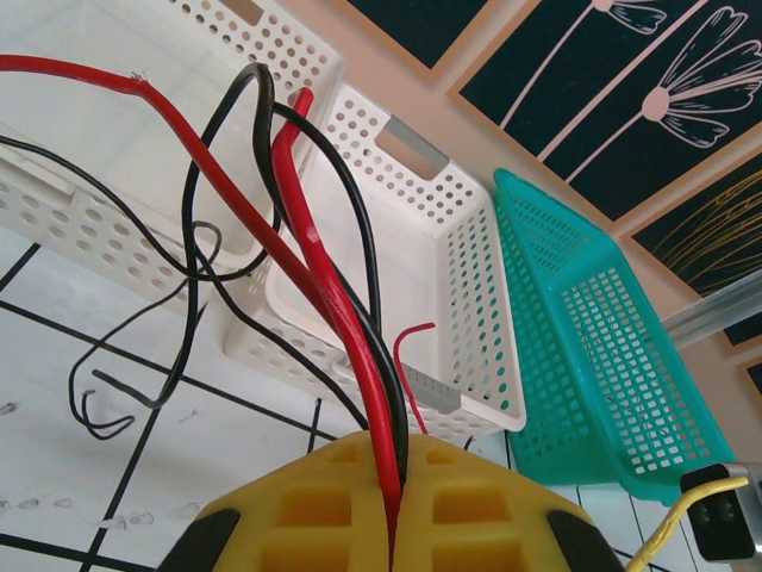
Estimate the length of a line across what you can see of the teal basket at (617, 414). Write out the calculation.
Actual span ≈ 26.9 cm
Edge pixels: (499, 228), (646, 498)
Span in the image = √((646 − 499)² + (498 − 228)²) = 307 px
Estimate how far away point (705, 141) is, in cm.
58.3
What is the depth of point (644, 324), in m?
0.579
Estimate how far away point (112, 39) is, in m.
0.403
